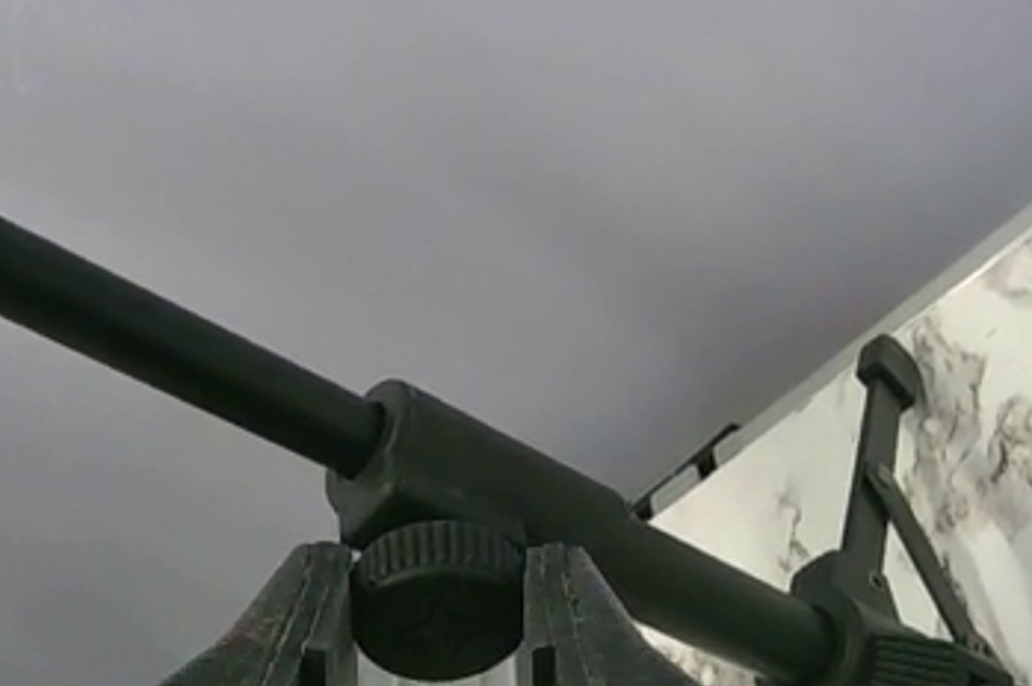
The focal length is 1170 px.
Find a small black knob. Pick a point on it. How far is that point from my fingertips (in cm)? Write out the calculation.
Where the fingertips would meet: at (448, 574), depth ≈ 14.9 cm
Small black knob: at (439, 622), depth ≈ 13.5 cm
Ahead = object depth - fingertip depth = 13.5 - 14.9 = -1.4 cm
Right of the fingertips ≈ -0.1 cm
Down from the fingertips ≈ 0.4 cm
Total distance = sqrt(ahead^2 + right^2 + down^2) = sqrt((-1.4)^2 + (-0.1)^2 + 0.4^2) = 1.5 cm
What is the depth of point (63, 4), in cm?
28.7
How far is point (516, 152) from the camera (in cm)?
32.0
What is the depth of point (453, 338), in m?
0.367
